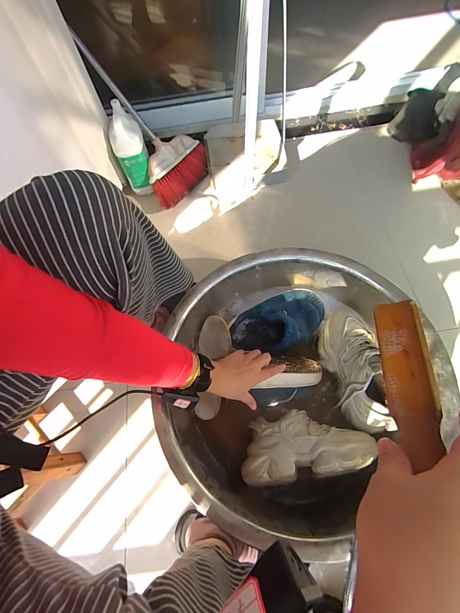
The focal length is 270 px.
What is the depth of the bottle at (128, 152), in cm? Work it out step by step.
Endpoints: (114, 98), (143, 195)
Physical size ≈ 31.5 cm
Size in pixels = sqrt((143 - 114)^2 + (195 - 98)^2) = 101 px
Distance = focal length * physical size / size in pixels = 270 * 31.5 / 101 = 84.2 cm
